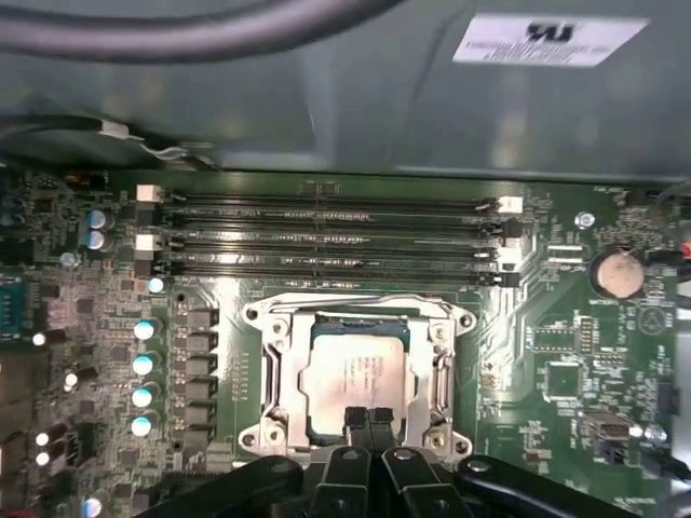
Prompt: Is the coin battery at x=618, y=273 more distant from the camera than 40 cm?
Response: No

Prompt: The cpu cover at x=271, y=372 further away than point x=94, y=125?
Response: Yes

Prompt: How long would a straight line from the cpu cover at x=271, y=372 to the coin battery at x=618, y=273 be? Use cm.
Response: About 15.7 cm

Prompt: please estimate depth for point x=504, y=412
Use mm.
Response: About 190 mm

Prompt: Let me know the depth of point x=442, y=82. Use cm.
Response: About 9.9 cm

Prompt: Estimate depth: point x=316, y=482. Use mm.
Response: About 106 mm

